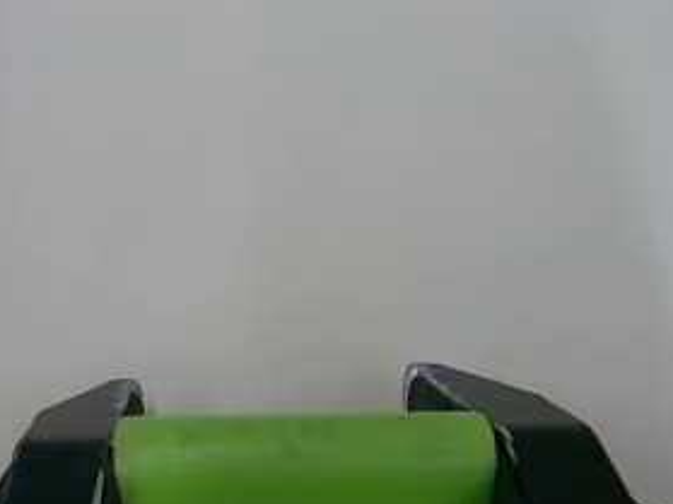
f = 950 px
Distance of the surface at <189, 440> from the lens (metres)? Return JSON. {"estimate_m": 0.072}
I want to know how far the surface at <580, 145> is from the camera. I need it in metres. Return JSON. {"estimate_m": 0.132}
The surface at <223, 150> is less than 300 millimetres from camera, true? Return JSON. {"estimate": true}
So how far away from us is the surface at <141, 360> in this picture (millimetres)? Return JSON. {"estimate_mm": 108}
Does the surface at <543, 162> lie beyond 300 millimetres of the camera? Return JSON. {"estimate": false}
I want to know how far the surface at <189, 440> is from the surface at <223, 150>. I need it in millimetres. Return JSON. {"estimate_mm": 65}
